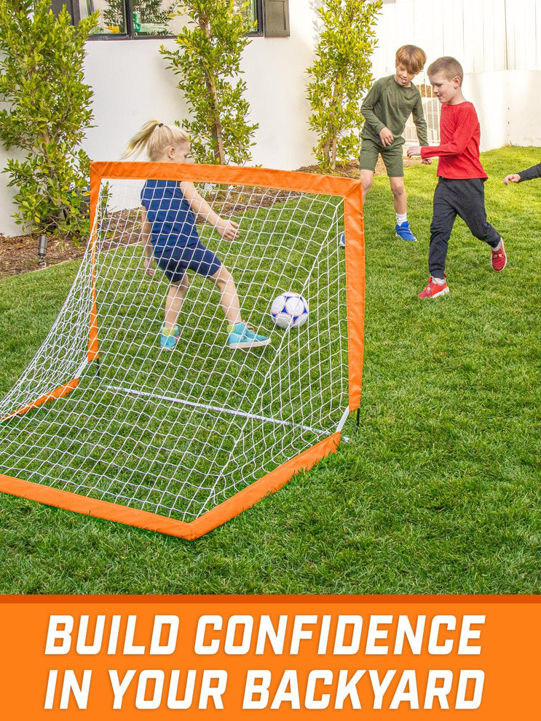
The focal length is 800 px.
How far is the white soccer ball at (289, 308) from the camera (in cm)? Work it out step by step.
Edge pixels: (269, 311), (308, 311)
Actual size ≈ 22.5 cm
Apparent size = 308 - 269 = 39 px
Distance = focal length · actual size / apparent size = 800 · 22.5 / 39 = 461.5 cm
